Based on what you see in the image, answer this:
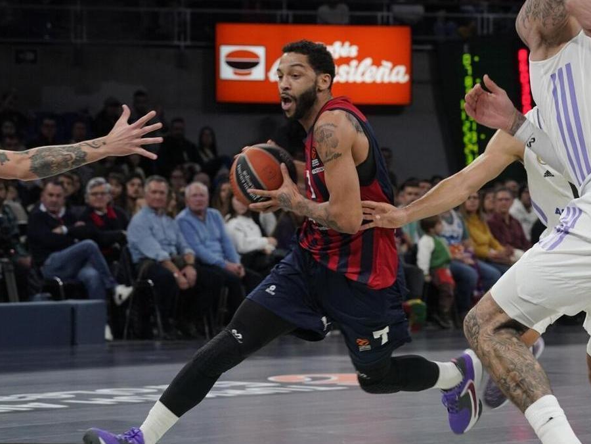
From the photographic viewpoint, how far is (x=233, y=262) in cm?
1317

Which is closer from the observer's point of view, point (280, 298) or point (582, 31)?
point (582, 31)

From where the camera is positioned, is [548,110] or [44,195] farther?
[44,195]

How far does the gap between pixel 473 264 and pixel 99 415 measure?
28.2ft

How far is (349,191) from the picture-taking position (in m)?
5.45

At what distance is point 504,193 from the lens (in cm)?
1569

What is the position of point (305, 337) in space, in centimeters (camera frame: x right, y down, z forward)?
(5, 57, 585)

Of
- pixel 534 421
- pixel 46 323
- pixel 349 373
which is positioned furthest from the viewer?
pixel 46 323

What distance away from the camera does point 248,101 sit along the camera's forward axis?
2038 centimetres

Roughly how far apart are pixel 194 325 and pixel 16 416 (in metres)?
5.94

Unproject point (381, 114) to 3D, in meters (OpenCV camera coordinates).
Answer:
(1.56, -1.94, 21.40)

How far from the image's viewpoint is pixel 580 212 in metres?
4.55

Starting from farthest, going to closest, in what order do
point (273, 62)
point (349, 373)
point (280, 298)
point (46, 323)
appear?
point (273, 62) > point (46, 323) > point (349, 373) > point (280, 298)

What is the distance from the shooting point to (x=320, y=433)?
645 cm

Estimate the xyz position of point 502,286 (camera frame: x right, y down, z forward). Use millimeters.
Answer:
(798, 248, 4566)

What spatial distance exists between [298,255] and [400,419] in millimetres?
1696

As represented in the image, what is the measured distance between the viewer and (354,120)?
5.64 meters

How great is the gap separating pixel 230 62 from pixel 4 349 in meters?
9.05

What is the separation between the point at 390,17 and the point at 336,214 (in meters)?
15.5

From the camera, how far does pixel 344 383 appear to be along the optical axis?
9.08m

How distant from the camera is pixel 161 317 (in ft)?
42.3

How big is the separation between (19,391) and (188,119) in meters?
12.1
